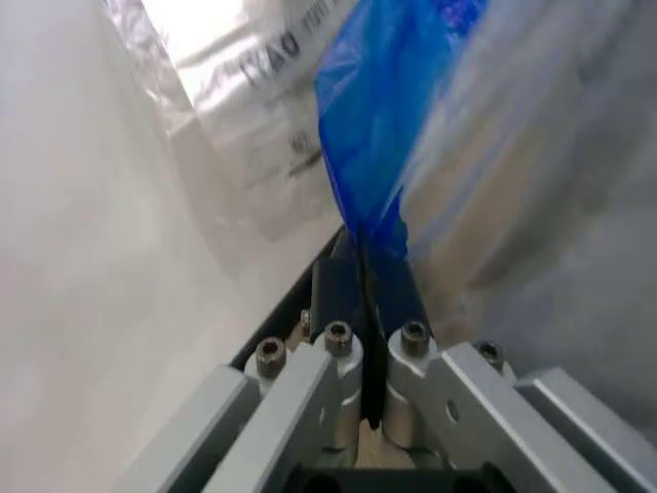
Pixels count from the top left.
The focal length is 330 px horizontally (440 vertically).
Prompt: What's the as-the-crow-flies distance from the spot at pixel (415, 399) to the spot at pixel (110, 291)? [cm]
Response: 33.1 centimeters

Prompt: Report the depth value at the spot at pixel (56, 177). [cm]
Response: 26.8 centimeters

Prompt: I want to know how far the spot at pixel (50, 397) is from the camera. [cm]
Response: 30.7 centimeters

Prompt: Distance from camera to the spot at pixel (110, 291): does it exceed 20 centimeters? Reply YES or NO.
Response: YES

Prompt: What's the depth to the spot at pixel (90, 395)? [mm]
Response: 333 millimeters

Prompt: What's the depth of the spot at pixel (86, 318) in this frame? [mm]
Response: 312 millimeters

